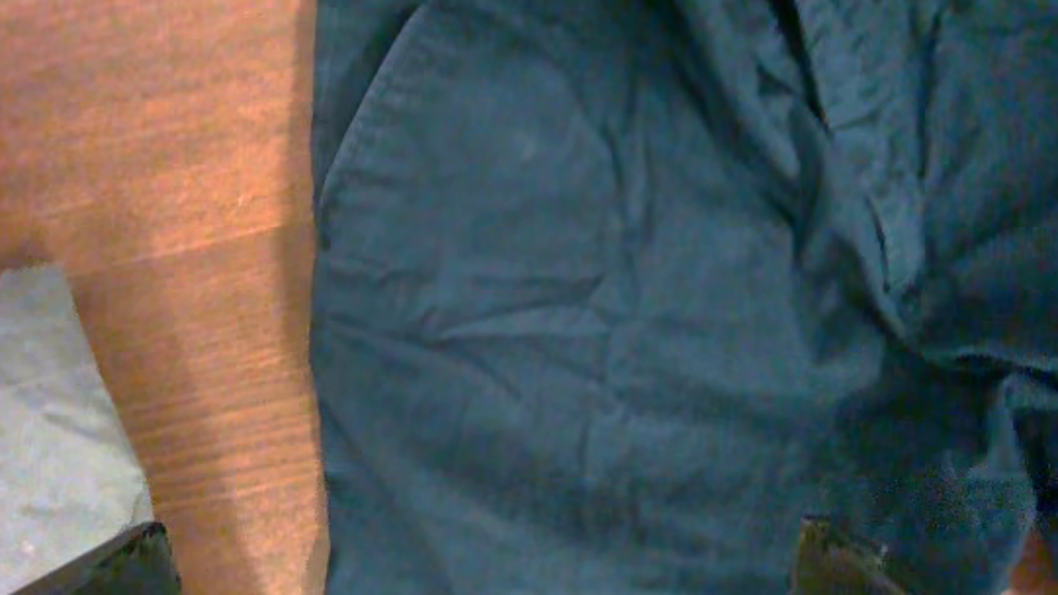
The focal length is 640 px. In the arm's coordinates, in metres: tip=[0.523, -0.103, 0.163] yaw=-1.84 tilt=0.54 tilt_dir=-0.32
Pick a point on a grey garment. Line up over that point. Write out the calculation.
Grey garment: pixel (2, 484)
Going straight down, the gripper lands at: (471, 446)
Offset right in the picture ≈ -0.164 m
Offset up in the picture ≈ -0.011 m
Picture right, in the arm's axes = (cos(yaw), sin(yaw)) = (cos(-1.84), sin(-1.84)) = (-0.266, -0.964)
Picture up, in the arm's axes = (-sin(yaw), cos(yaw)) = (0.964, -0.266)
Move = offset right * picture right + offset up * picture up = -0.164 * (-0.266, -0.964) + (-0.011) * (0.964, -0.266) = (0.033, 0.161) m
Target = tip + move = (0.523, -0.103) + (0.033, 0.161) = (0.556, 0.058) m
Length of the move = sqrt(0.033^2 + 0.161^2) = 0.164 m
Already lined up (within 0.02 m)? 0.164 >= 0.02, so no
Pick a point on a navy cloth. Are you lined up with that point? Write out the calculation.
Navy cloth: pixel (714, 278)
Going straight down, the gripper lands at: (471, 446)
Offset right in the picture ≈ 0.104 m
Offset up in the picture ≈ 0.071 m
Picture right, in the arm's axes = (cos(yaw), sin(yaw)) = (cos(-1.84), sin(-1.84)) = (-0.266, -0.964)
Picture up, in the arm's axes = (-sin(yaw), cos(yaw)) = (0.964, -0.266)
Move = offset right * picture right + offset up * picture up = 0.104 * (-0.266, -0.964) + 0.071 * (0.964, -0.266) = (0.041, -0.119) m
Target = tip + move = (0.523, -0.103) + (0.041, -0.119) = (0.564, -0.222) m
Length of the move = sqrt(0.041^2 + (-0.119)^2) = 0.126 m
Lined up (within 0.02 m)? 0.126 >= 0.02, so no
